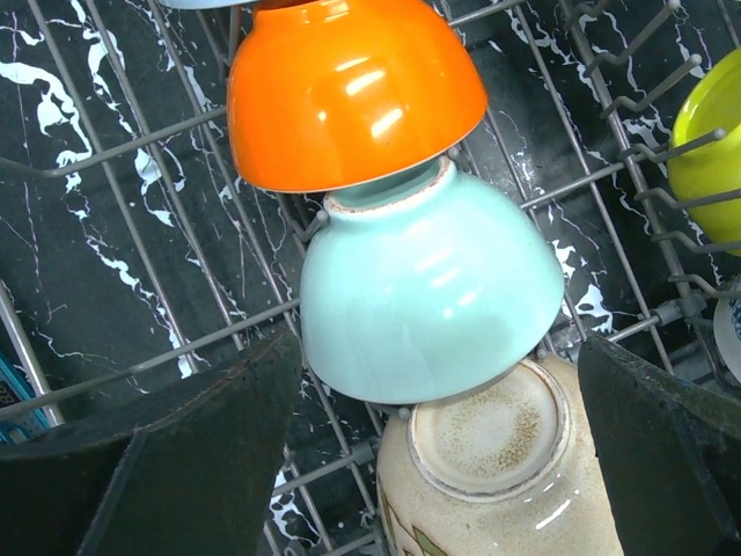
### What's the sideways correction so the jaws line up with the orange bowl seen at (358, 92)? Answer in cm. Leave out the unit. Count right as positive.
-2.9

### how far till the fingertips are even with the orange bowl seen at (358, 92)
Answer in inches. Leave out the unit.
3.3

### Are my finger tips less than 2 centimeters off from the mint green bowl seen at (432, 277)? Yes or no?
no

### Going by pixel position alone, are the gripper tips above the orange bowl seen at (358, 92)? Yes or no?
no

